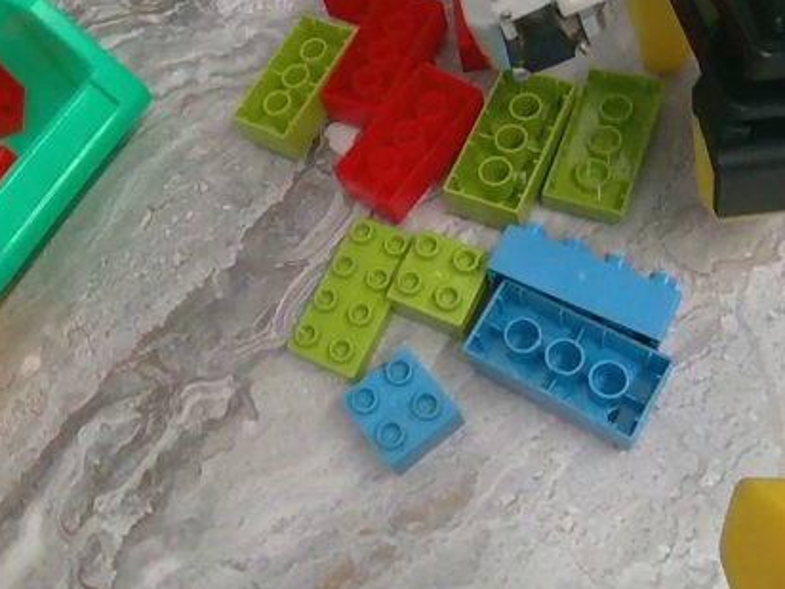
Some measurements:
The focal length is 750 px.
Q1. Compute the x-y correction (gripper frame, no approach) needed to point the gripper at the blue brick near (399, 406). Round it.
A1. Move 2cm to the right and 10cm down.

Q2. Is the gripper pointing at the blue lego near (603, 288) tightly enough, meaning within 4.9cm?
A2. No.

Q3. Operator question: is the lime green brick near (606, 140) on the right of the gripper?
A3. Yes.

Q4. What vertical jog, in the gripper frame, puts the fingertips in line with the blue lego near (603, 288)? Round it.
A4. It's 5cm down in the gripper's frame.

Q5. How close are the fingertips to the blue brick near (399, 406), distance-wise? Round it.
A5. I estimate 18cm.

